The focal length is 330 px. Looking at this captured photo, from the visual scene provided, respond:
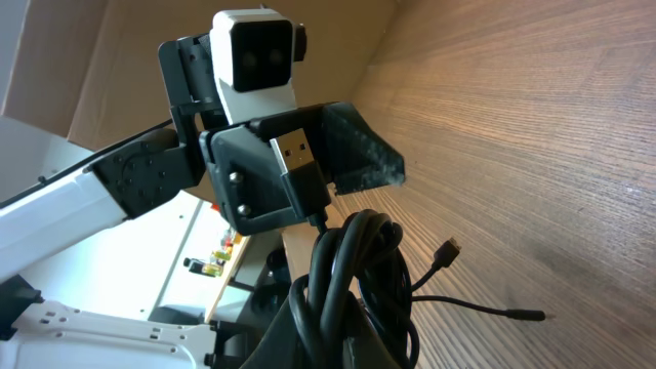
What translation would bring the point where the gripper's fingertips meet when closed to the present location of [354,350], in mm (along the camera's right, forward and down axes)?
(6, -34, -4)

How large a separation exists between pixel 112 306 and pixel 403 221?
3.13 metres

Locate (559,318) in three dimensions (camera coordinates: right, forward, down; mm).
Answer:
(163, 228, 93)

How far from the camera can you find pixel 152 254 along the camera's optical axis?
8.780 ft

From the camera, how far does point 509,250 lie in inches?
11.13

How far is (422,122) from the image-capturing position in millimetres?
494

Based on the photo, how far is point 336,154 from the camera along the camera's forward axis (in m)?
0.22

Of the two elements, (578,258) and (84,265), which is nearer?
(578,258)

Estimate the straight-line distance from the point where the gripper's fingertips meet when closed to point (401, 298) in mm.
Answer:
37

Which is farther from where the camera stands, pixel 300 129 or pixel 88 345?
pixel 88 345

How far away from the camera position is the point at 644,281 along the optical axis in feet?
0.64

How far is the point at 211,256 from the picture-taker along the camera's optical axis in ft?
8.50

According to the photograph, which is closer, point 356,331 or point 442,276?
point 356,331

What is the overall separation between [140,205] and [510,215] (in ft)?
1.06

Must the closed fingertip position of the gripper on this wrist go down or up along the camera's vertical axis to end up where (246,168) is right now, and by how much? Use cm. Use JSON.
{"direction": "up", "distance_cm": 4.3}

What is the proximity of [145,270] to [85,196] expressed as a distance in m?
2.83

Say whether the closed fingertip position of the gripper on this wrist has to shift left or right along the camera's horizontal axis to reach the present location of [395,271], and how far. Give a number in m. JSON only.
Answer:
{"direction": "right", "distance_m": 0.025}

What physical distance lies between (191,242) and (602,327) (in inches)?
110.43

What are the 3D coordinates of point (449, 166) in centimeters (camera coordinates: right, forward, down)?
(15.0, 39.8, -2.1)

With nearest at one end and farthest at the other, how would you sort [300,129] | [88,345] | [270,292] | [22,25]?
[300,129], [88,345], [22,25], [270,292]

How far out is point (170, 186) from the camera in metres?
0.28

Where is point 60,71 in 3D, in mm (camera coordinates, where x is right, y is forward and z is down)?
(-649, 810, -277)

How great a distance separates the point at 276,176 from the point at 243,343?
11.60 inches

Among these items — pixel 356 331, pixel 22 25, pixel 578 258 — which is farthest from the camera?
pixel 22 25

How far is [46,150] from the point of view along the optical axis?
2371 millimetres

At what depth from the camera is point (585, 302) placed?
0.712 feet

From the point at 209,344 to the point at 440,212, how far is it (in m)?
0.30
